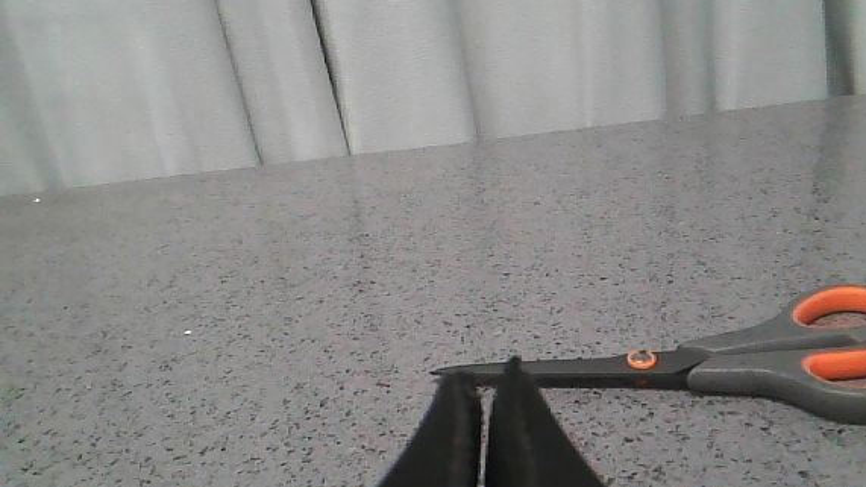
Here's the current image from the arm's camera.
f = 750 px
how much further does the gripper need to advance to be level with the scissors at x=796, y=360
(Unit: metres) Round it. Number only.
0.13
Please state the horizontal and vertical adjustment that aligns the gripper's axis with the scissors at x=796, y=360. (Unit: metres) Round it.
right: 0.11, down: 0.07
